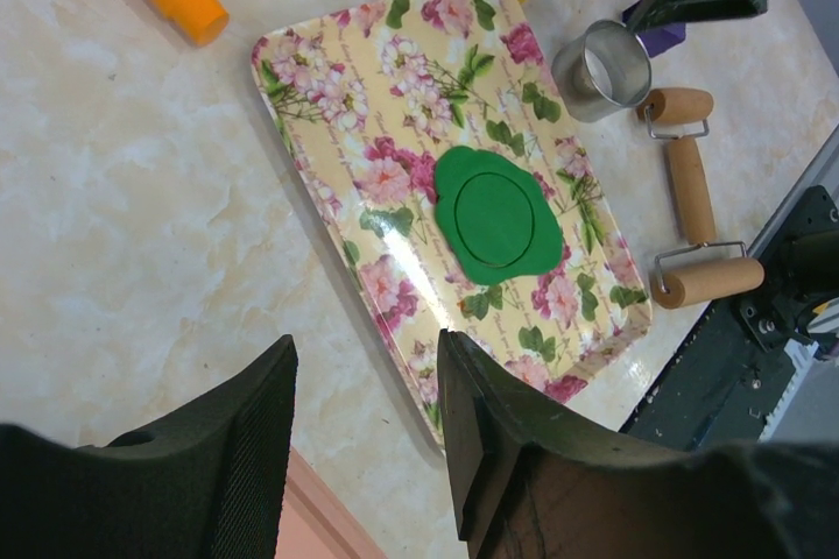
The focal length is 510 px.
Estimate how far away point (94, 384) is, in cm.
25.3
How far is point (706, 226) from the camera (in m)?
0.414
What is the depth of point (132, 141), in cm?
27.1
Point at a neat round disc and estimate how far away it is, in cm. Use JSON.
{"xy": [493, 212], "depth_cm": 34.7}
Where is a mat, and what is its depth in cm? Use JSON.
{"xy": [361, 93], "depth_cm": 32.4}
